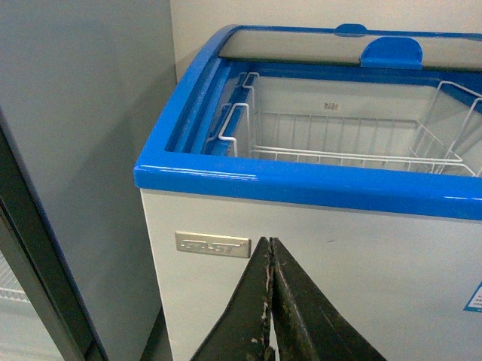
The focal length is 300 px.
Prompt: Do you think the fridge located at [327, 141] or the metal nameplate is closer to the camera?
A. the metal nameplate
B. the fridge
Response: A.

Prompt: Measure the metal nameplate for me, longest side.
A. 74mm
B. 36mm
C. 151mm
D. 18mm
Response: A.

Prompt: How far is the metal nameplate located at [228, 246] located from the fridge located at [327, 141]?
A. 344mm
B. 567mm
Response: B.

